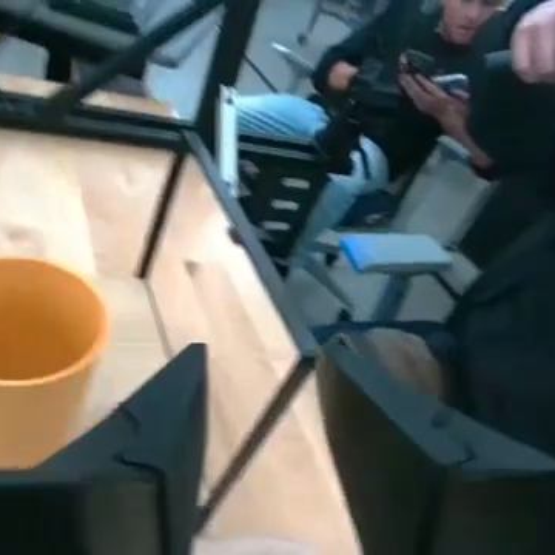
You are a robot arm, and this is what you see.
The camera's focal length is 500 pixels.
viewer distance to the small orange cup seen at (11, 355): 26.4 centimeters
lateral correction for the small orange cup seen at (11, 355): left
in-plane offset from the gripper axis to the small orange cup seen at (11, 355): left: 12.1 centimeters / down: 7.1 centimeters
